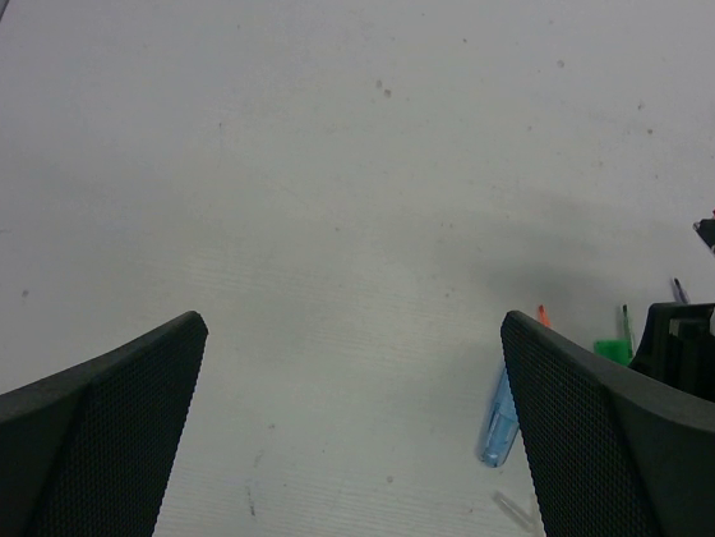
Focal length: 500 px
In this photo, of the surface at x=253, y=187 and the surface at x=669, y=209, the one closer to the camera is the surface at x=253, y=187.
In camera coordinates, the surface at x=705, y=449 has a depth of 0.064 metres.
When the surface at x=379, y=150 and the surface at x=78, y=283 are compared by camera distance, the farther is the surface at x=379, y=150.
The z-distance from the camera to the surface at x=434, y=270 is 0.401 metres.
